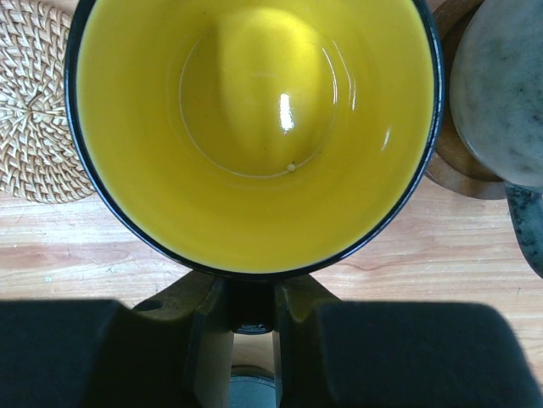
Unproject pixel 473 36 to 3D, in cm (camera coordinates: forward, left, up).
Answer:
(12.3, -7.7, 6.2)

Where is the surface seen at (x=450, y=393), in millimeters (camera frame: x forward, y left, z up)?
(28, -16, -17)

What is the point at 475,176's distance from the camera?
0.563 ft

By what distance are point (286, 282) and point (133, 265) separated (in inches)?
5.23

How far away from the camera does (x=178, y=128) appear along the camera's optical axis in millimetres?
125

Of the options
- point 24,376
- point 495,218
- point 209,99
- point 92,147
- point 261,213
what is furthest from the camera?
point 495,218

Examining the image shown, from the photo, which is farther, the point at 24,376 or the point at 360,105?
the point at 360,105

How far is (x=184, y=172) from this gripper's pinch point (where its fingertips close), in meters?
0.051

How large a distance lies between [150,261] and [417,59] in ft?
0.558

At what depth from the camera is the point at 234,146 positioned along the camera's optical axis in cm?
13.6

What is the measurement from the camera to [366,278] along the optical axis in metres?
0.199

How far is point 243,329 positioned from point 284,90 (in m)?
0.091

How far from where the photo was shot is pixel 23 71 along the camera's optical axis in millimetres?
157

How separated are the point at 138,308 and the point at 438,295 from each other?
0.191m

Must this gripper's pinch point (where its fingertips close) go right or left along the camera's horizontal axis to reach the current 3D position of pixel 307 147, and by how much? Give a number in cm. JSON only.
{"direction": "right", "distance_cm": 2.2}

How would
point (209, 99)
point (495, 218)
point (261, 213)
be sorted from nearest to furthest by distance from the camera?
point (261, 213) < point (209, 99) < point (495, 218)

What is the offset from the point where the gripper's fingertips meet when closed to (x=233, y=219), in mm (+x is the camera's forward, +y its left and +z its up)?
(-45, 5, 14)

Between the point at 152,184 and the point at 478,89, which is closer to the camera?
the point at 152,184

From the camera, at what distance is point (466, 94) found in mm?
126

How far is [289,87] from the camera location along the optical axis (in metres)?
0.132

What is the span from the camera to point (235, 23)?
12.5 centimetres

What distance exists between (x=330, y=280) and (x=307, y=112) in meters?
0.108

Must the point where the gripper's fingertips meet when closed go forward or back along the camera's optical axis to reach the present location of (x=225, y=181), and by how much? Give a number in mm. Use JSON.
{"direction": "back", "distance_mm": 23}

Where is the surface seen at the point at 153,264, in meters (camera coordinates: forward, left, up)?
(0.194, 0.068, -0.037)

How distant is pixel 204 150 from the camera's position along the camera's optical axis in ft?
0.438

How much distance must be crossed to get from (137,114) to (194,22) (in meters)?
0.042

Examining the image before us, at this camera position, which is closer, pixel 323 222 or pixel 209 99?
pixel 323 222
